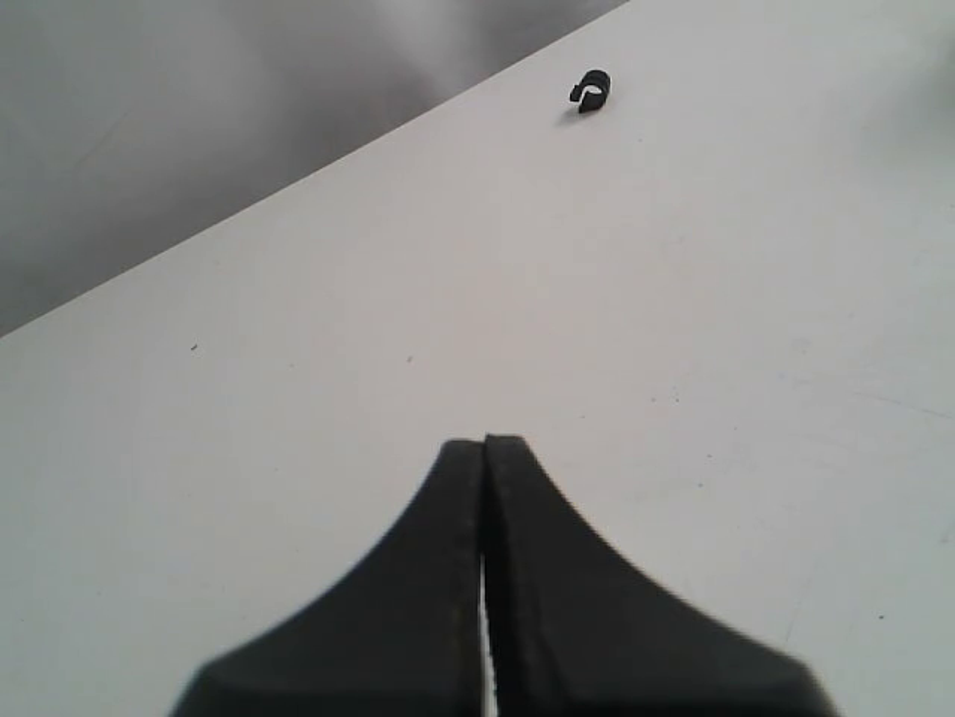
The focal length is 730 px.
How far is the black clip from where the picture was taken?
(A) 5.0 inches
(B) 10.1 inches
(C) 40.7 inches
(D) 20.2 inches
D
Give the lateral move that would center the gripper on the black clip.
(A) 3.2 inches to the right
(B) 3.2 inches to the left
A
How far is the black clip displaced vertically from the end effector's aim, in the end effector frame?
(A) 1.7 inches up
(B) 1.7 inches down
A
